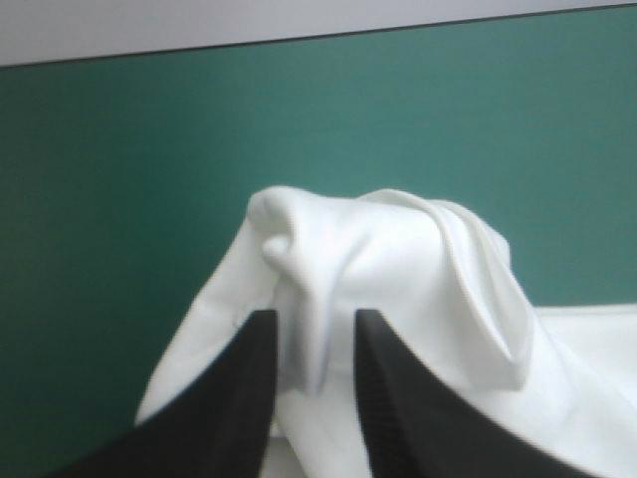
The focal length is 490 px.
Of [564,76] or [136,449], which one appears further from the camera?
[564,76]

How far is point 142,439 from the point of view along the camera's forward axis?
0.067 meters

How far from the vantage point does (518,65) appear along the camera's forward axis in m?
0.231

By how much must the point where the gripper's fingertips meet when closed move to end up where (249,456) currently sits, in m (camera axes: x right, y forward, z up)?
(-0.012, -0.041, -0.007)

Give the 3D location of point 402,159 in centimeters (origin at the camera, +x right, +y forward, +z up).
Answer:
(3.8, 21.4, 2.4)

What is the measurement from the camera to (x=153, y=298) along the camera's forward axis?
192mm

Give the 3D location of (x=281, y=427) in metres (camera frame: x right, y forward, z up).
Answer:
(-0.011, 0.161, -0.069)

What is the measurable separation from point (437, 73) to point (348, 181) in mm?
69

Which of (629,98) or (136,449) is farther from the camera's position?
(629,98)

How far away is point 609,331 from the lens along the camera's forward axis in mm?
189

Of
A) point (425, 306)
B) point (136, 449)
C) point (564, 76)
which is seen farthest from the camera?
point (564, 76)

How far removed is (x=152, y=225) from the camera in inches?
7.91

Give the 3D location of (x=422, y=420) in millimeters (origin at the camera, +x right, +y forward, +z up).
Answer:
(16, 72, -30)

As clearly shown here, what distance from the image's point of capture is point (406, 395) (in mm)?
79

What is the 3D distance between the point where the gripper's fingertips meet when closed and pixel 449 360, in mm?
66

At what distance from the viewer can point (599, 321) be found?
0.191 m

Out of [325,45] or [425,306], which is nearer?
[425,306]

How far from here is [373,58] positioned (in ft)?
0.756

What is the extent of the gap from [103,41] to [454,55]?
16.3 centimetres

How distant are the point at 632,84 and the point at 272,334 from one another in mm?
217

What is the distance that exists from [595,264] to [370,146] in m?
0.104

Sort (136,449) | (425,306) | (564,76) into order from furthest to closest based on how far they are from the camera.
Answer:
(564,76), (425,306), (136,449)

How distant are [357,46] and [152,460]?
0.208 meters

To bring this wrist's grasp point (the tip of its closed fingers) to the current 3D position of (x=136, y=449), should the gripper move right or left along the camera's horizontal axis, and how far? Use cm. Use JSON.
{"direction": "left", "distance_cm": 2.4}

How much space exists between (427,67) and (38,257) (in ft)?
0.608

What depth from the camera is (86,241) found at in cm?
19.7

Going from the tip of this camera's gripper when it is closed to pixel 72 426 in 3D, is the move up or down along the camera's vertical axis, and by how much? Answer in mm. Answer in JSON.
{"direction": "down", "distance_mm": 43}
